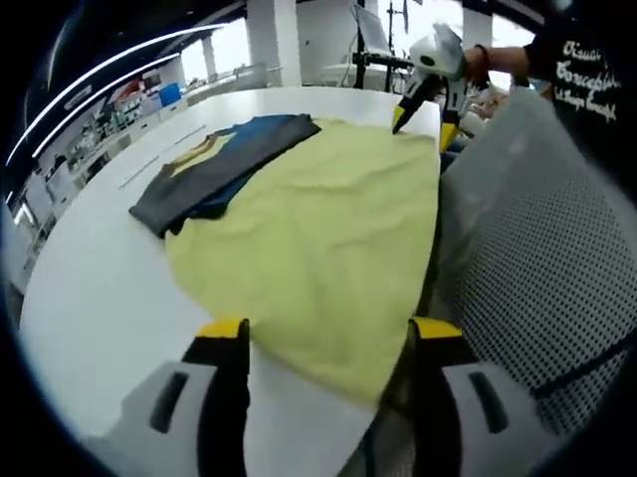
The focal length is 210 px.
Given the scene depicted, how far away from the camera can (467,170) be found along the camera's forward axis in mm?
185

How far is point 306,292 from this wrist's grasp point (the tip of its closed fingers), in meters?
0.02

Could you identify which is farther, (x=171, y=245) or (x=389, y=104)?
(x=389, y=104)

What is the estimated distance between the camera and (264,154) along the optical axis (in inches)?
10.80

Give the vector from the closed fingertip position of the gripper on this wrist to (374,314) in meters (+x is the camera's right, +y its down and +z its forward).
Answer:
(0.034, 0.003, 0.006)

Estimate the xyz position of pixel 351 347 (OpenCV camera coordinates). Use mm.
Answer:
(15, 70, 116)

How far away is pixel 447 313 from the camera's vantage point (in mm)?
127

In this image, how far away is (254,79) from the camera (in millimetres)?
2100

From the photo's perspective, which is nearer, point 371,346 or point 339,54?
point 371,346

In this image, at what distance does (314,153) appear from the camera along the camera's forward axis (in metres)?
0.27

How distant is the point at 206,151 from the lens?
317 millimetres

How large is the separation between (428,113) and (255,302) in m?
0.57

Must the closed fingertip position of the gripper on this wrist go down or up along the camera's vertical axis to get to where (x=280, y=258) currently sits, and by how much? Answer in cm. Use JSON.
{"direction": "up", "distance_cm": 3.1}

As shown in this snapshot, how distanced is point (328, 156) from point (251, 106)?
0.46 m

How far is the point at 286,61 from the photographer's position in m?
3.04

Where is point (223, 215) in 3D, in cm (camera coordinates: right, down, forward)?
(-10.8, -2.0, 20.0)

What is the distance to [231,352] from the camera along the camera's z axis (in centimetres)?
6.8

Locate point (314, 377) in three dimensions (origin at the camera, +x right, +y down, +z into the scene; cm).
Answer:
(-0.8, 8.6, 10.4)

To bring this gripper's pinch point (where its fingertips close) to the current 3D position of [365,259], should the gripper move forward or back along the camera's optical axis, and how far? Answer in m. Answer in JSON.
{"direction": "forward", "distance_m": 0.035}

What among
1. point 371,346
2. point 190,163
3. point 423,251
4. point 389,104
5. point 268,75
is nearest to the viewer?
point 371,346

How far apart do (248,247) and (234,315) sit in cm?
6.1

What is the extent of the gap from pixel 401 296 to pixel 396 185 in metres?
0.13

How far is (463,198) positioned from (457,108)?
6.50 inches

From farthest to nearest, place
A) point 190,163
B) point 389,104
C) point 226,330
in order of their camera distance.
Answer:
1. point 389,104
2. point 190,163
3. point 226,330

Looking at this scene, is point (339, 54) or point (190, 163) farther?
point (339, 54)

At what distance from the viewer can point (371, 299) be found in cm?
13.7

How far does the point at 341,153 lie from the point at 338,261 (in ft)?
0.57
